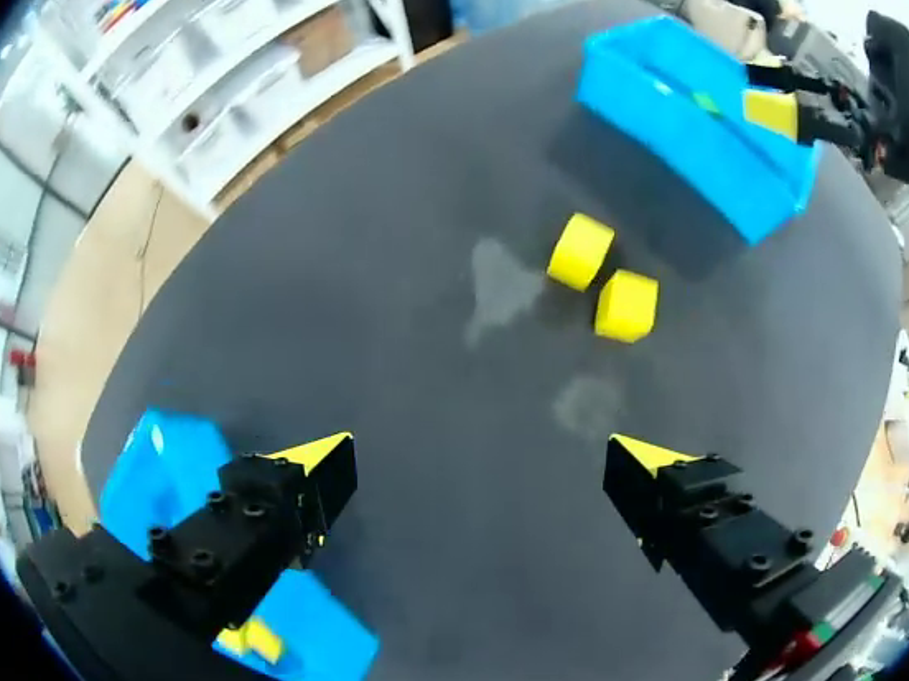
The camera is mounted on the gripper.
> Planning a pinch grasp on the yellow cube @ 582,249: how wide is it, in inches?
1.2 in
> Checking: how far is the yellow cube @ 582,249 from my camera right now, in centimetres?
20.9 cm
